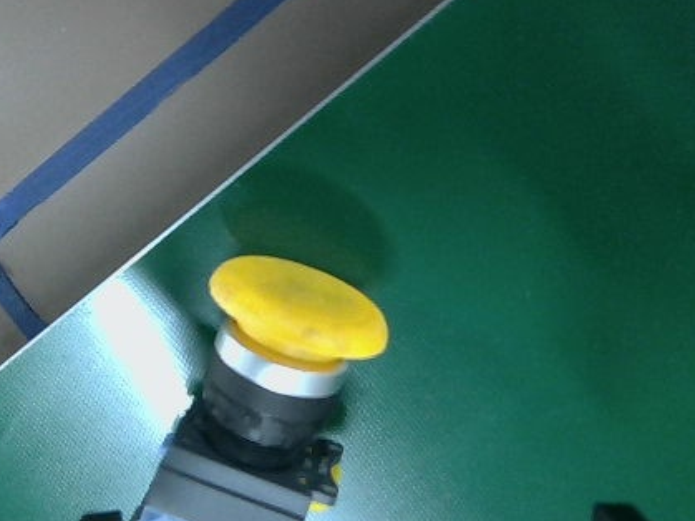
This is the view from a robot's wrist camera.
1. Give the 3D distance separating the spot at 226,360 and the spot at 168,425.
a. 30 millimetres
b. 45 millimetres
a.
2. What's the camera depth reading for the spot at 168,425?
a. 190 millimetres
b. 1963 millimetres
c. 902 millimetres
d. 414 millimetres
a.
3. the camera and the spot at 583,116 less than 100 millimetres apart?
a. Yes
b. No
b.
4. Give me the depth of the spot at 616,329.
a. 182 millimetres
b. 387 millimetres
a.
5. How far off is the spot at 226,360 from whoever took this picture?
a. 174 millimetres
b. 94 millimetres
a.
6. What depth does the camera see the spot at 238,183 at?
a. 179 millimetres
b. 82 millimetres
a.
7. Can you tell how far the spot at 465,319 is from the camera?
a. 184 millimetres
b. 452 millimetres
c. 118 millimetres
d. 289 millimetres
a.
